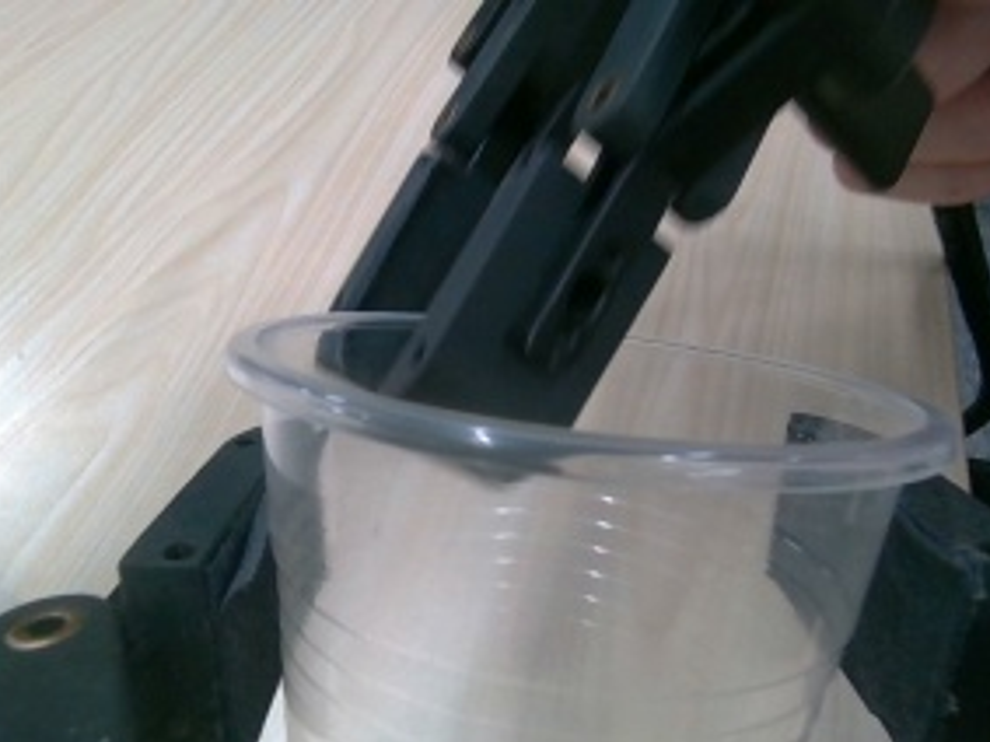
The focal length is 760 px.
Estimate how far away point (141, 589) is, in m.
0.068
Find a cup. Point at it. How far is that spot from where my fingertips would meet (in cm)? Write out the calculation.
Where the fingertips would meet: at (541, 471), depth ≈ 11.4 cm
Cup: at (571, 593), depth ≈ 6.1 cm
Forward = object depth - fingertip depth = 6.1 - 11.4 = -5.3 cm
Right of the fingertips ≈ -0.2 cm
Down from the fingertips ≈ 0.6 cm
Distance = sqrt(forward^2 + right^2 + down^2) = sqrt((-5.3)^2 + (-0.2)^2 + 0.6^2) = 5.3 cm
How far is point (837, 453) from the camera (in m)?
0.060
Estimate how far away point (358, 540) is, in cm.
6.5
